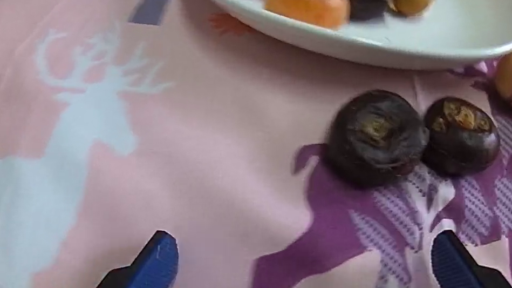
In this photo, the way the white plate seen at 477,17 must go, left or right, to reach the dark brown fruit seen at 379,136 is left.
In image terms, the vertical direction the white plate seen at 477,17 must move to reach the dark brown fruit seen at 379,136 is down.
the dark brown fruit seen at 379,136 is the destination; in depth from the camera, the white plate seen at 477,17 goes closer
